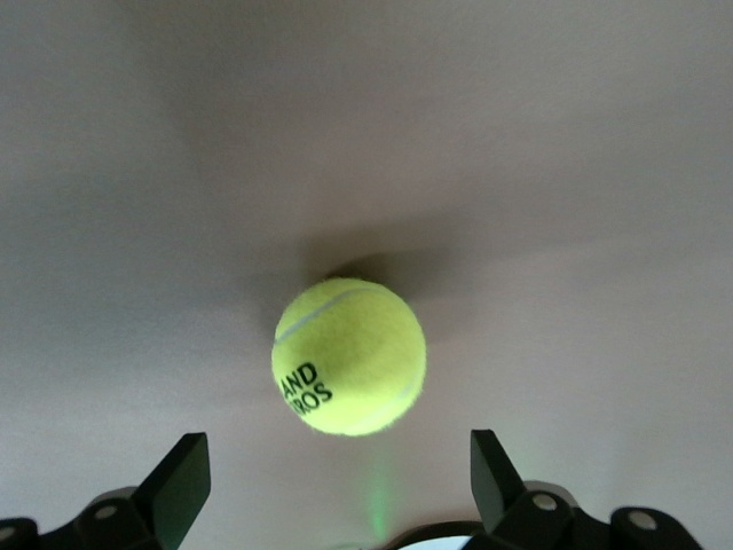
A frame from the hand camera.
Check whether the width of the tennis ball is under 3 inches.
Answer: yes
